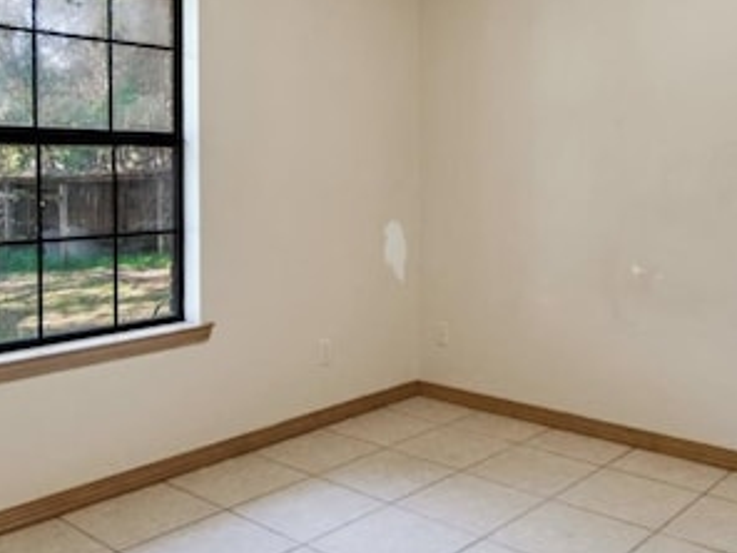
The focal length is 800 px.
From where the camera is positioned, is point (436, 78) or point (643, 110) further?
point (436, 78)

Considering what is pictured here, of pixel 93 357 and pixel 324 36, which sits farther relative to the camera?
pixel 324 36

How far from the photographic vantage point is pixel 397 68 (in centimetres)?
416

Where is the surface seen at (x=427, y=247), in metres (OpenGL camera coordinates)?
(0.33, 0.16, -4.37)

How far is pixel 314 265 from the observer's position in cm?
389

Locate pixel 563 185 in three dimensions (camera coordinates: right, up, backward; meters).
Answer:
(0.92, 0.43, -3.70)

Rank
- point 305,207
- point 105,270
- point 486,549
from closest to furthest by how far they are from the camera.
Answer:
point 486,549 < point 105,270 < point 305,207

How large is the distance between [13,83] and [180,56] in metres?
0.70

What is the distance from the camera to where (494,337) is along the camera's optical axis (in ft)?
13.5

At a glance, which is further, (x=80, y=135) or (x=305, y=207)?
(x=305, y=207)

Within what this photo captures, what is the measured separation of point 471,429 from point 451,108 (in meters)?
1.62

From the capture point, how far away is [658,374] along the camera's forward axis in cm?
348

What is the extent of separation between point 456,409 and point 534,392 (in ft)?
1.49

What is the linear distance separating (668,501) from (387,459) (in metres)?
1.16

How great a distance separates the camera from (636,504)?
3.02 meters

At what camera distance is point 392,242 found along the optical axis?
4.27 metres

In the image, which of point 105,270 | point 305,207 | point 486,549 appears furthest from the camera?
point 305,207

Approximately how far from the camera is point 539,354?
3.92 meters

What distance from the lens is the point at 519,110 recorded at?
3830mm

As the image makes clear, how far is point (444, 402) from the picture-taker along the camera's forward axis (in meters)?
4.35

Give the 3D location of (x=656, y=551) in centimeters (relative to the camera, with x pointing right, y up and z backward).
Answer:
(94, -88, -265)

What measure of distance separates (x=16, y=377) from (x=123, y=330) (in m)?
0.47

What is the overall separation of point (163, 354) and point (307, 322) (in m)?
0.77
